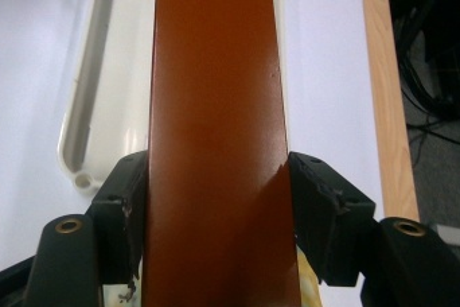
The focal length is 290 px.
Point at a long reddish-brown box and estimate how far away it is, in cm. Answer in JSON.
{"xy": [219, 272], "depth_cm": 7.7}
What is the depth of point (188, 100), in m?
0.089
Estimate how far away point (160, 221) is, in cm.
8.0
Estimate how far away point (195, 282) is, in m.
0.076
